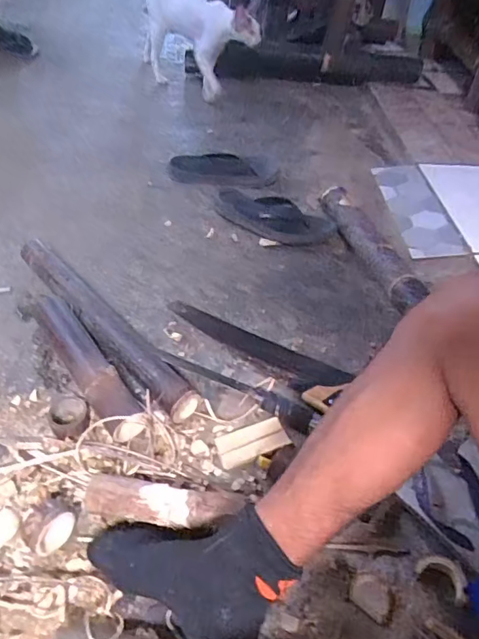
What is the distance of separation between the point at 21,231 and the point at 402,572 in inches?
37.03

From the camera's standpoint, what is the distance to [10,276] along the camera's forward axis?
3.169ft

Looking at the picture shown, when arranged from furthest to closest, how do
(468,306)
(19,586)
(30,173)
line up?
(30,173)
(19,586)
(468,306)

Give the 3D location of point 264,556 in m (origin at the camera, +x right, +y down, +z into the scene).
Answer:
(0.025, 0.238, 0.508)

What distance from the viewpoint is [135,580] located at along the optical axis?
21.53 inches

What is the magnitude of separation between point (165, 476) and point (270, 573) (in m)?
0.228

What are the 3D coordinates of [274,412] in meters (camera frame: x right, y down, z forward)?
(0.053, 0.144, 0.778)

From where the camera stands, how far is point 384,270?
3.136 ft

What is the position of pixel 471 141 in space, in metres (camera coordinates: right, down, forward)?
(0.618, -0.475, 1.351)

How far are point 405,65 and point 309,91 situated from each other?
29.9cm

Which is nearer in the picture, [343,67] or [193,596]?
[193,596]

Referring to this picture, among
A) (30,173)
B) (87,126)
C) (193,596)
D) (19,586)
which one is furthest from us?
(87,126)

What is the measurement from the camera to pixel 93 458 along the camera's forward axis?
0.708 m

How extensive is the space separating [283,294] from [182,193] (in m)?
0.404

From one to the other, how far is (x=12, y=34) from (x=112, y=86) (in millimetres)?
453

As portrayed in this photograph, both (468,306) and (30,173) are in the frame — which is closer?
(468,306)

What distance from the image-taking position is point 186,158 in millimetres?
1224

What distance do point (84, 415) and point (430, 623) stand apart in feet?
1.732

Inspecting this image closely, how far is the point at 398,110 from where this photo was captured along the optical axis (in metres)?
1.474

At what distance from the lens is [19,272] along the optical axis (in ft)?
3.187

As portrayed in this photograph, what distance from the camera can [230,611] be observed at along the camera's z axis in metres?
0.512

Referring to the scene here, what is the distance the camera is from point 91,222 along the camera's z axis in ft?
3.632

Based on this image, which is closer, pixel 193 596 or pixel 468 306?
pixel 468 306
